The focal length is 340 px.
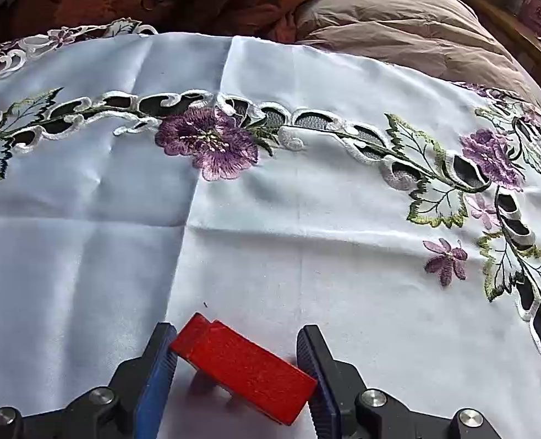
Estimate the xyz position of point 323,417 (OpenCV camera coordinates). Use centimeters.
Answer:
(1.5, 5.3, 7.9)

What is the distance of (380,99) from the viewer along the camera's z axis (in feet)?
0.770

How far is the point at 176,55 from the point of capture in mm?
236

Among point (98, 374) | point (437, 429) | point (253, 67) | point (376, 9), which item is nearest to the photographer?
point (437, 429)

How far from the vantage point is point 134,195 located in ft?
0.505

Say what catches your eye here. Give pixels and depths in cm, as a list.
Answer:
- tablecloth (74, 244): 13.3 cm
- red block (247, 368): 8.8 cm

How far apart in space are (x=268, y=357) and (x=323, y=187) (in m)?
0.104

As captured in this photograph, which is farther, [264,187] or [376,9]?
[376,9]

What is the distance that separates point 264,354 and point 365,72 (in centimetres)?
24.6

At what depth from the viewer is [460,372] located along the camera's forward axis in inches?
4.94

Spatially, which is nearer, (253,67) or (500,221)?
(500,221)

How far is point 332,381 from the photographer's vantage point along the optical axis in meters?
0.083

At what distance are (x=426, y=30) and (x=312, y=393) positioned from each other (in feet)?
1.477

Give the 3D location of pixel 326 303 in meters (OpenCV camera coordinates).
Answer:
(0.024, 0.035, 0.137)

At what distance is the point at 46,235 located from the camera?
13.3 cm

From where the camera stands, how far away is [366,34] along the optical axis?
36.6cm

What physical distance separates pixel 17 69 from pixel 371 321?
337 millimetres

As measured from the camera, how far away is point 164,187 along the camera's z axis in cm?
15.9
